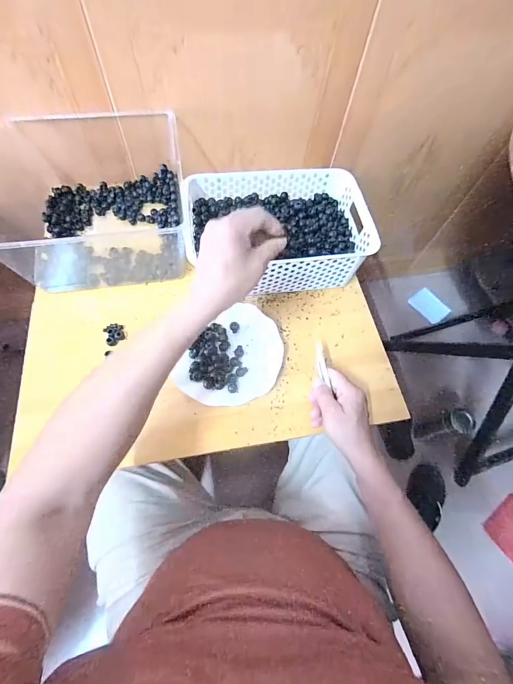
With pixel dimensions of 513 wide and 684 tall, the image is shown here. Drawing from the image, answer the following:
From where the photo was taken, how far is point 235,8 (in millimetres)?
521

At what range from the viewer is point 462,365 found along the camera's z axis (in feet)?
3.619

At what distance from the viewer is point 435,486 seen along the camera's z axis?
928mm

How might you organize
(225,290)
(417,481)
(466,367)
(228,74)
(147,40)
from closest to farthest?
(225,290), (147,40), (228,74), (417,481), (466,367)

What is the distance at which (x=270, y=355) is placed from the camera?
0.527 meters

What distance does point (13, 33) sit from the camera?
471mm

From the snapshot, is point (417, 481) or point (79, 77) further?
point (417, 481)

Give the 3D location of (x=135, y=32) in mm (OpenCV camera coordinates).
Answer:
(-194, -493, 500)

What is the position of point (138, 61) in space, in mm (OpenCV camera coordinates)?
(-200, -473, 530)

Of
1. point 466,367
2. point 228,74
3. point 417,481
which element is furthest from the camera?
point 466,367

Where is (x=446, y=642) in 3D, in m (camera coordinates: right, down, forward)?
(0.195, 0.309, 0.331)

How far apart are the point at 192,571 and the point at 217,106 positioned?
2.502ft

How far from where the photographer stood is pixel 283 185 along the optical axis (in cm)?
59.3

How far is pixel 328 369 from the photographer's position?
0.481 meters

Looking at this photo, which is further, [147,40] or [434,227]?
[434,227]

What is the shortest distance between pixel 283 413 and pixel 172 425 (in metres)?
0.170

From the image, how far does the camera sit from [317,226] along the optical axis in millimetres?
575

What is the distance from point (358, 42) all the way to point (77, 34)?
0.458 meters

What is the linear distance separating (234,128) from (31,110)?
1.207 ft

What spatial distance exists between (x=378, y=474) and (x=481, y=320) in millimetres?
1033

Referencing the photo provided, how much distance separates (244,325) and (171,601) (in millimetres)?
375

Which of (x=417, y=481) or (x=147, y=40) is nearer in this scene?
(x=147, y=40)

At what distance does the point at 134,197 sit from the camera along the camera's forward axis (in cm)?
65.9
